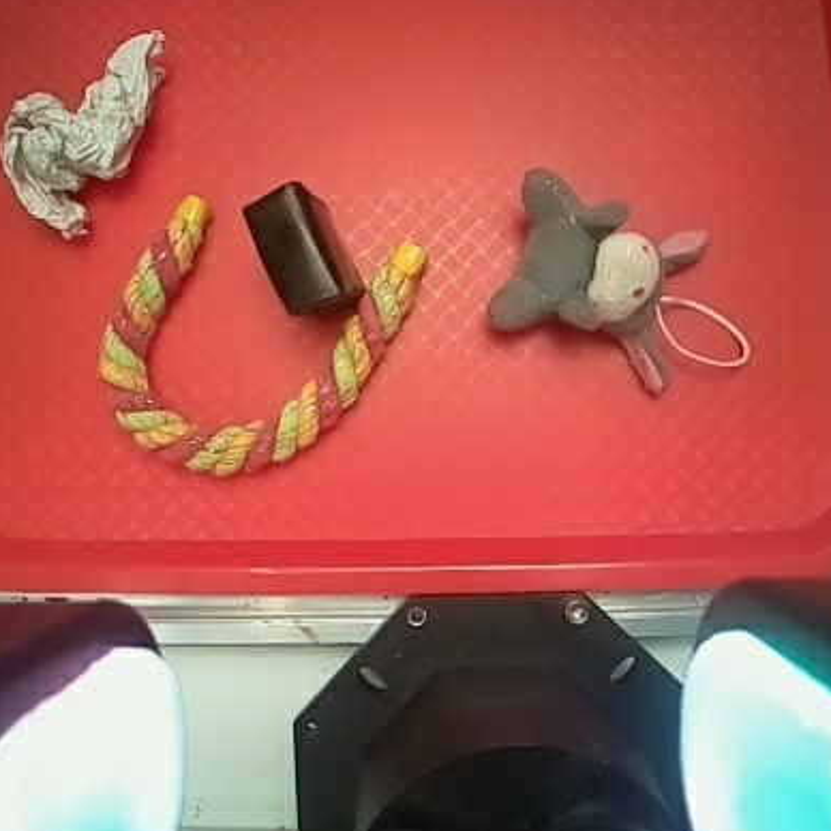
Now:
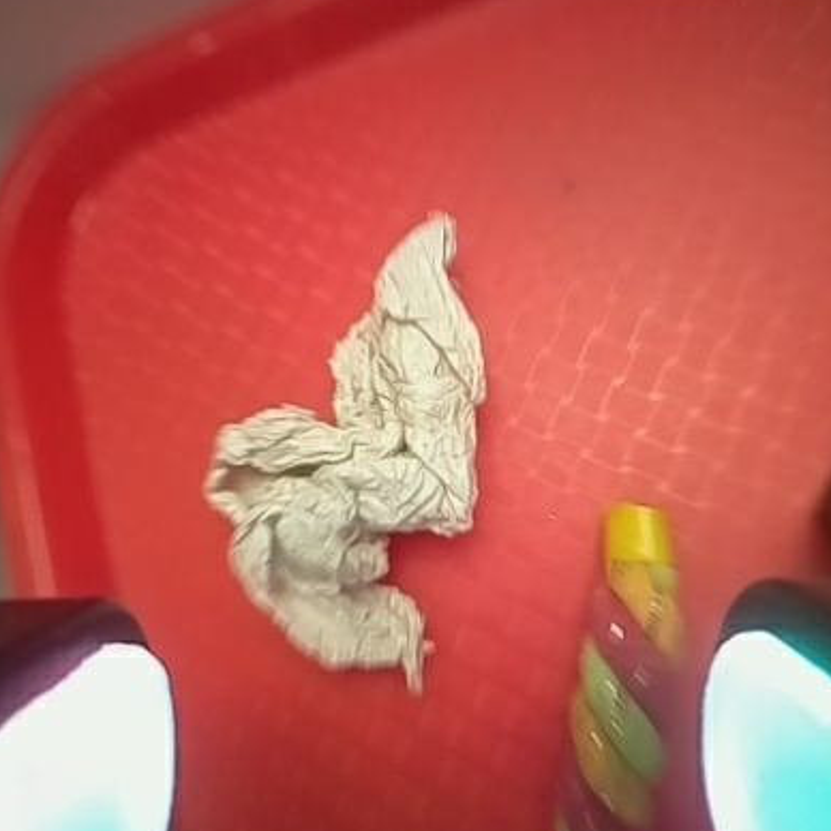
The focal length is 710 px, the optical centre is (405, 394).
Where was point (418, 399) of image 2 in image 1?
[102, 108]
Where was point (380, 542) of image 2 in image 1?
[78, 176]
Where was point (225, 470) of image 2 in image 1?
[14, 117]
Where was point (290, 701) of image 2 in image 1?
[16, 248]
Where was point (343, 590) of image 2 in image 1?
[52, 190]
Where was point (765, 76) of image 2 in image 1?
[359, 19]
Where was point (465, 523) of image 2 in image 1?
[109, 172]
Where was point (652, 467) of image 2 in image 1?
[219, 189]
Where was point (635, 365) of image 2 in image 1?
[232, 139]
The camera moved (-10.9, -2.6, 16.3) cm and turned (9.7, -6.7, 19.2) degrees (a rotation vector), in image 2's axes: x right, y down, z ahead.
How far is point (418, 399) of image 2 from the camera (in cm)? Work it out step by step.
In image 1: (102, 108)
Lens distortion: small
Without the rotation = (102, 108) rotated by (-9.7, 6.7, -19.2) degrees = (154, 338)
Disparity in x = 154 - 418 = -264 px
Pixels from centre = 154 - 405 = -251 px
Depth = (focal length * move right - pixels from centre * move ahead) / disparity = (710 * (-10.9) - (-251) * 16.3) / (-264) = (-7739 - (-4091.3)) / (-264) = -3647.7 / (-264) = 13.8 cm
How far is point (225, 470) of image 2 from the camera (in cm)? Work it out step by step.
In image 1: (14, 117)
Lens distortion: too large to triangulate
Depth by eye ~ 14.5 cm
